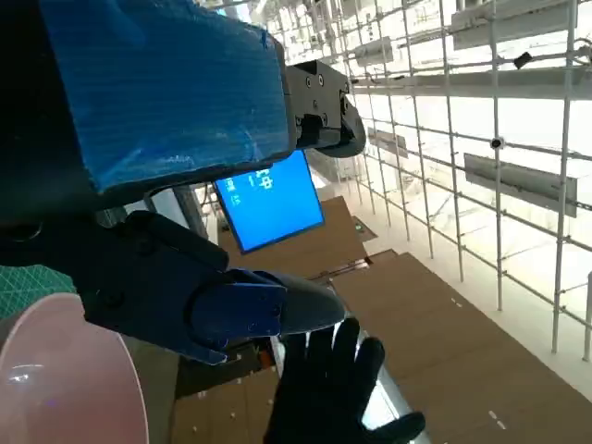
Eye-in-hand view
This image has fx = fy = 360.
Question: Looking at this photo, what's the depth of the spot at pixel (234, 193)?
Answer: 4.1 ft

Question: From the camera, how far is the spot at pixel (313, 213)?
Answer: 4.5 ft

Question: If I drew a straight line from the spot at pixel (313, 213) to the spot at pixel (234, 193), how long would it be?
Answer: 1.0 ft

